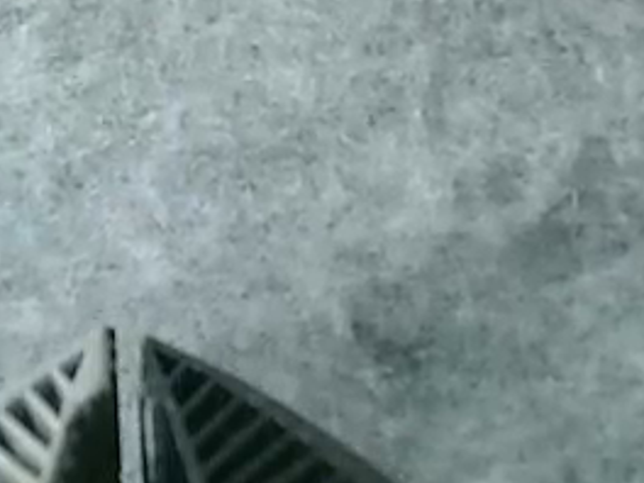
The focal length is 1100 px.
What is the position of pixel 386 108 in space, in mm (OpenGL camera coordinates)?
(11, 22, -185)

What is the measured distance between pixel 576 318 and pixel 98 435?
85 millimetres

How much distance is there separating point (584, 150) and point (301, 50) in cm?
5.0

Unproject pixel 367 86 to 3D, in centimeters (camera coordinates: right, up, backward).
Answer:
(0.8, 2.6, -18.6)

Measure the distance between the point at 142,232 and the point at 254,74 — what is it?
0.034 metres

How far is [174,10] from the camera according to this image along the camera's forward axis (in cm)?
19.2

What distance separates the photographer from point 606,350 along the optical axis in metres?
0.170

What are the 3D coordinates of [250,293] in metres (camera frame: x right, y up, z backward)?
(-0.011, -0.008, -0.174)

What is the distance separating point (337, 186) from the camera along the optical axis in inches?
7.10

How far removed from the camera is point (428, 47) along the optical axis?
18.9cm

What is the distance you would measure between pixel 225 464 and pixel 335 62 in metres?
0.098

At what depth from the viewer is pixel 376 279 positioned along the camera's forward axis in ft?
0.573

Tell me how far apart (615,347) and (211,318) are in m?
0.062

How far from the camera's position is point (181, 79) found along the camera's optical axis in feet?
0.616

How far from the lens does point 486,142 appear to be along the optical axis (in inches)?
7.18

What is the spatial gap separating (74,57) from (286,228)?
5.0 centimetres

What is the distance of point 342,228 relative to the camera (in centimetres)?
17.8

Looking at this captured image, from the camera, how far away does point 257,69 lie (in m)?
0.188
